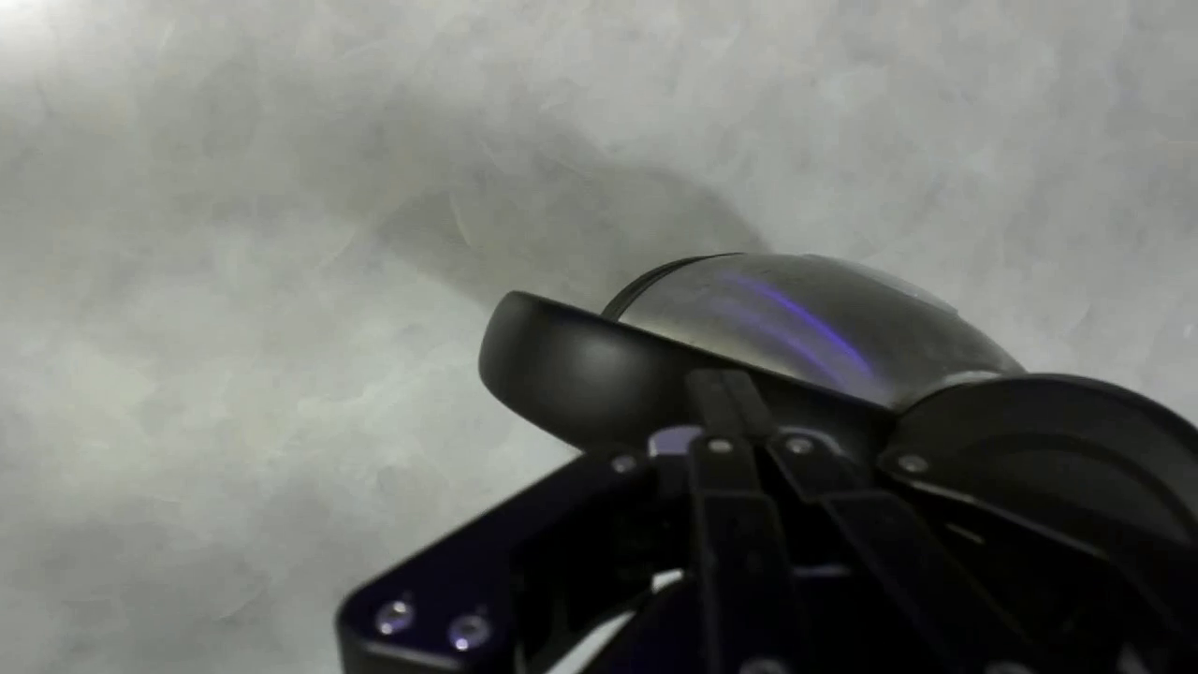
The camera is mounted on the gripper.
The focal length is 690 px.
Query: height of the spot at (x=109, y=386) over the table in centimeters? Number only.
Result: 0.0
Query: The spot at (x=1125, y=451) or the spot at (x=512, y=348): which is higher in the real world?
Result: spot at (x=1125, y=451)
